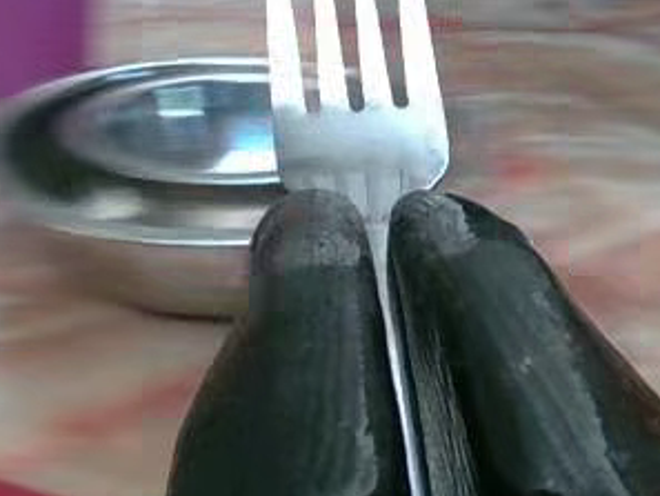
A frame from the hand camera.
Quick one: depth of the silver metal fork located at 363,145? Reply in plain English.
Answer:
The range from the camera to the silver metal fork located at 363,145 is 11.8 cm.
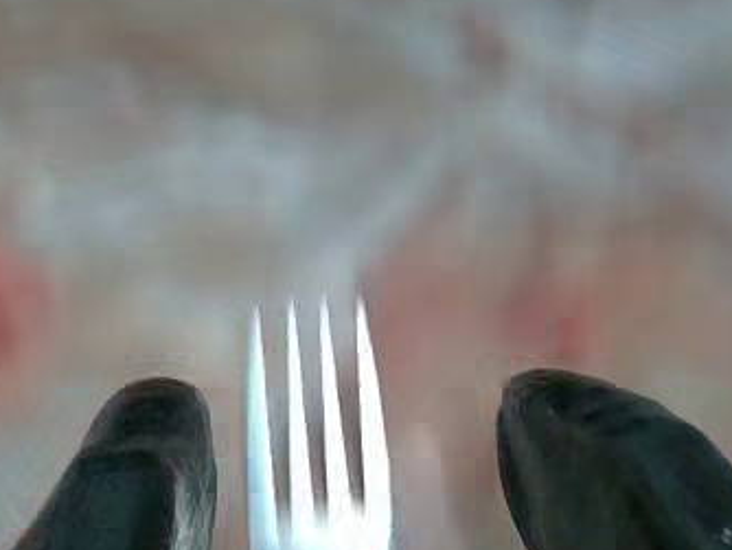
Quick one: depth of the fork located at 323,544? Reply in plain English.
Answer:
The range from the camera to the fork located at 323,544 is 13.5 cm.
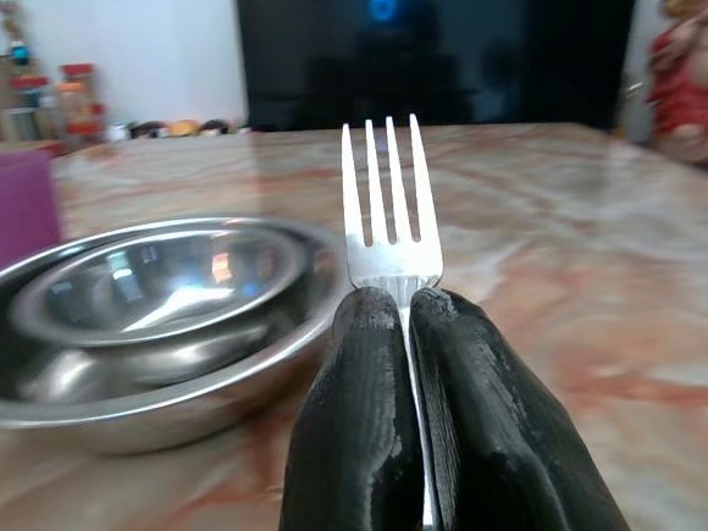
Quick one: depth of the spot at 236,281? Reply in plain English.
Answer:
The range from the camera to the spot at 236,281 is 24.0 cm.
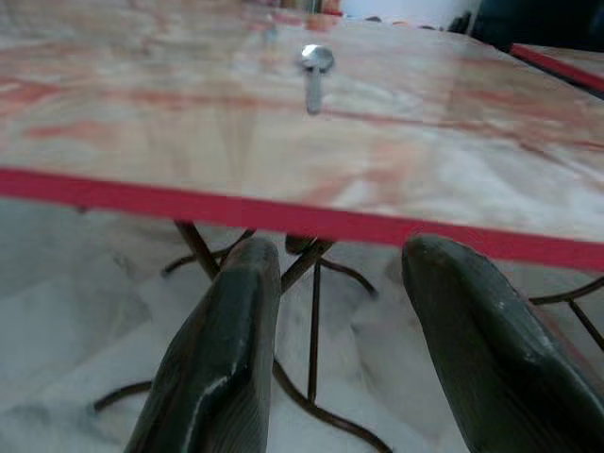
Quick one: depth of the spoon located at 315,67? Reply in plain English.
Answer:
The range from the camera to the spoon located at 315,67 is 39.0 cm.
